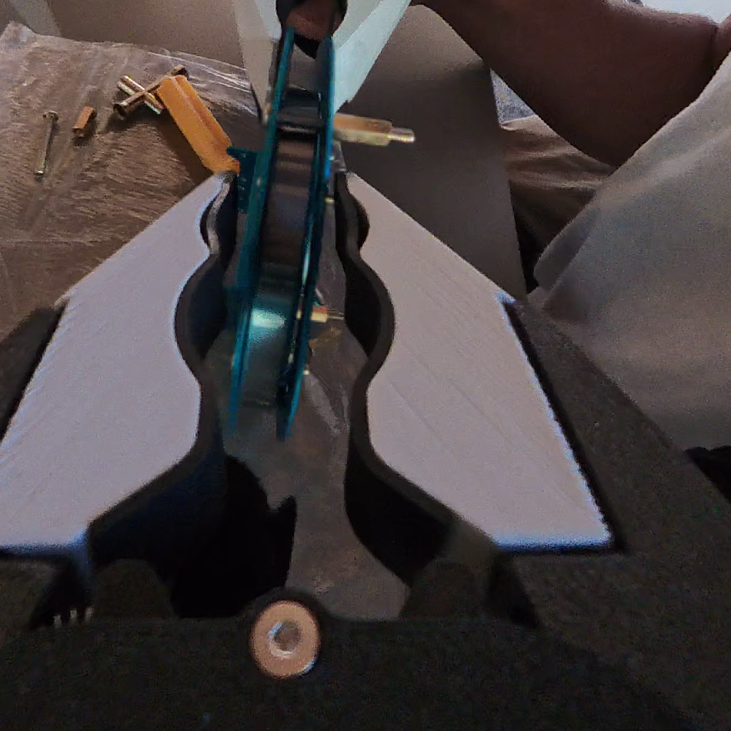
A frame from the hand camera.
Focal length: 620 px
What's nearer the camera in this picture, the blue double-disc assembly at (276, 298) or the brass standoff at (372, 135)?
The blue double-disc assembly
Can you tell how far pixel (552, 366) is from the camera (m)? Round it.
0.09 meters
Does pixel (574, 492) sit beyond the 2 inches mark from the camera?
Yes
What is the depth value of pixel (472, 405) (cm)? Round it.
8 centimeters
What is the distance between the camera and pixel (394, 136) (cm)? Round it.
18 centimeters
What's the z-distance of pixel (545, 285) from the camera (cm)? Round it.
39 centimeters
